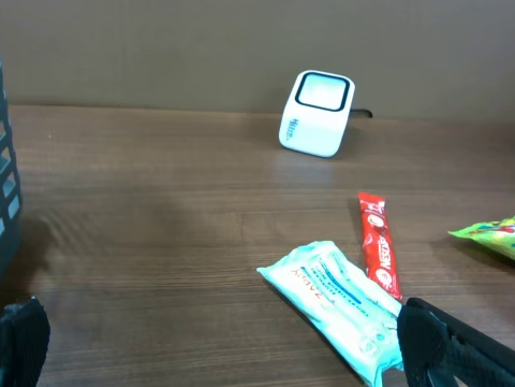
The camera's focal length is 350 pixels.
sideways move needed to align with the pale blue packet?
That's 9.3 centimetres right.
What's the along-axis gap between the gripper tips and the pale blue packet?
Something like 13.9 centimetres.
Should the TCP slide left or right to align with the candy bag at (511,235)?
Pretty sure it's right.
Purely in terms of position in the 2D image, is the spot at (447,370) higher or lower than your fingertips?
The spot at (447,370) is lower in the 2D image.
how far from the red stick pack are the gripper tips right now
I estimate 30.2 centimetres.
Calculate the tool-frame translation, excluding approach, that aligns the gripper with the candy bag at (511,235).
Shift 28.5 centimetres right and 11.7 centimetres down.
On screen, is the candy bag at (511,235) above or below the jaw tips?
The candy bag at (511,235) appears above the jaw tips in the camera image.
